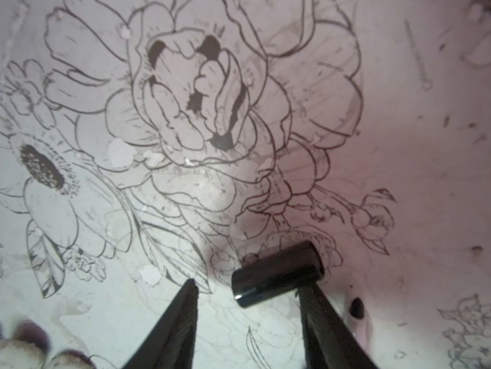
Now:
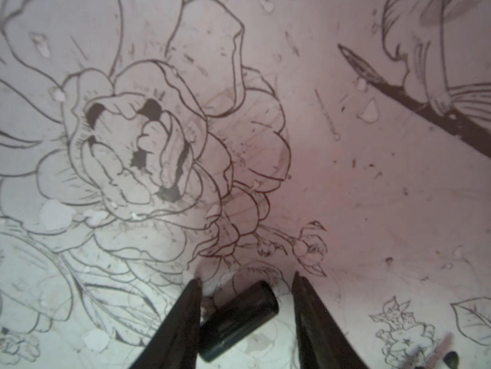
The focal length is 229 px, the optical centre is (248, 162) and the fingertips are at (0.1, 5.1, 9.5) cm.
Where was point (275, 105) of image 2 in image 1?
[350, 42]
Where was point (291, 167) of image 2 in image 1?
[361, 121]
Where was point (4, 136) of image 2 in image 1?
[80, 74]
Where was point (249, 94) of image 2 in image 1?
[319, 28]
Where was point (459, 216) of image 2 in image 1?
out of view
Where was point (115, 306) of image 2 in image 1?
[166, 247]
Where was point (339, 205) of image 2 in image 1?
[417, 172]
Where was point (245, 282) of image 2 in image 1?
[293, 243]
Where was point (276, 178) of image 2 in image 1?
[341, 133]
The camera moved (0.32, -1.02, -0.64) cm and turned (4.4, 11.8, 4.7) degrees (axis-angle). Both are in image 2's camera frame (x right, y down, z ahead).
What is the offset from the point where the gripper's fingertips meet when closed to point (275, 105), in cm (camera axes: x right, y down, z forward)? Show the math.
Match in image 1: (350, 42)
Lens distortion: small
Corrected for the turn = (350, 42) rotated by (-4.4, -11.8, -4.7) degrees = (287, 65)
Parallax in y = 65 − 105 = -40 px
Pixels from centre = 65 − 162 = -97 px
Depth = (focal length × move down − pixels from centre × move ahead) ÷ parallax = (229 × (-1.02) − (-97) × (-0.64)) ÷ (-40) = (-233.58 − 62.08) ÷ (-40) = -295.66 ÷ (-40) = 7.4 cm
Right of the camera = (x − centre x) × depth ÷ focal length = (275 − 248) × 7.4 ÷ 229 = 0.9 cm
Down from the camera = (y − centre y) × depth ÷ focal length = (105 − 162) × 7.4 ÷ 229 = -1.8 cm
From the fingertips = (right, down, depth) − fingertips = (0.9, -1.8, 7.4) − (0.1, 5.1, 9.5) = (0.8, -6.9, -2.1) cm
Is that point where the fingertips would close? no
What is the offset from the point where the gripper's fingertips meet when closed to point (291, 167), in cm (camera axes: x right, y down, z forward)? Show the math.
Match in image 1: (361, 121)
Lens distortion: small
Corrected for the turn = (361, 121) rotated by (-4.4, -11.8, -4.7) degrees = (304, 135)
Parallax in y = 135 − 167 = -32 px
Pixels from centre = 135 − 162 = -27 px
Depth = (focal length × move down − pixels from centre × move ahead) ÷ parallax = (229 × (-1.02) − (-27) × (-0.64)) ÷ (-32) = (-233.58 − 17.28) ÷ (-32) = -250.86 ÷ (-32) = 7.8 cm
Right of the camera = (x − centre x) × depth ÷ focal length = (291 − 248) × 7.8 ÷ 229 = 1.5 cm
Down from the camera = (y − centre y) × depth ÷ focal length = (167 − 162) × 7.8 ÷ 229 = 0.2 cm
From the fingertips = (right, down, depth) − fingertips = (1.5, 0.2, 7.8) − (0.1, 5.1, 9.5) = (1.4, -4.9, -1.7) cm
Is that point where the fingertips would close? no
